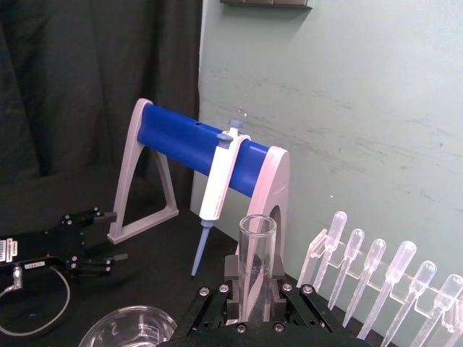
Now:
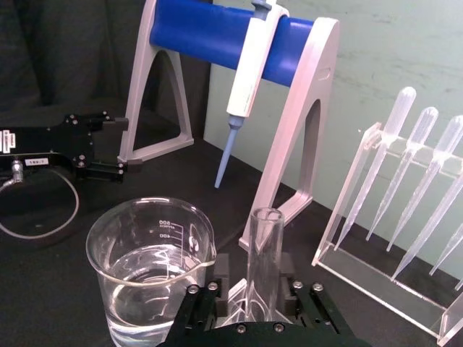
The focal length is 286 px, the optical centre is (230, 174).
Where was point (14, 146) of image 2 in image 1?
[15, 254]
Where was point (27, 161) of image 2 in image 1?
[26, 265]
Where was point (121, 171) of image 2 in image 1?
[108, 268]
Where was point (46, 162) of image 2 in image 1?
[43, 264]
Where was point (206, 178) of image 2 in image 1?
[187, 254]
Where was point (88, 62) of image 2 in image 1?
[84, 135]
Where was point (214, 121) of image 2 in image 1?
[202, 177]
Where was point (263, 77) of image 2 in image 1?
[230, 186]
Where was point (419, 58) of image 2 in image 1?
[377, 139]
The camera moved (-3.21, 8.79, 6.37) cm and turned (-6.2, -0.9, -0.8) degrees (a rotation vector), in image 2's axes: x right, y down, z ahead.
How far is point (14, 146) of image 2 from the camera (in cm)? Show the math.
In image 1: (15, 254)
Lens distortion: small
With the camera's turn undone = (15, 254) rotated by (6.2, 0.9, 0.8) degrees = (26, 218)
Parallax in y = 218 - 146 = 72 px
Pixels from centre = 218 - 174 = 44 px
Depth = (focal length * move down - pixels from centre * move ahead) / parallax = (286 * 8.79 - 44 * 6.37) / 72 = (2513.94 - 280.28) / 72 = 2233.66 / 72 = 31.0 cm
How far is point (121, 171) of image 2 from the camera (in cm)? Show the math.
In image 1: (108, 268)
Lens distortion: small
With the camera's turn undone = (108, 268) rotated by (6.2, 0.9, 0.8) degrees = (116, 233)
Parallax in y = 233 - 171 = 62 px
Pixels from centre = 233 - 174 = 59 px
Depth = (focal length * move down - pixels from centre * move ahead) / parallax = (286 * 8.79 - 59 * 6.37) / 62 = (2513.94 - 375.83) / 62 = 2138.11 / 62 = 34.5 cm
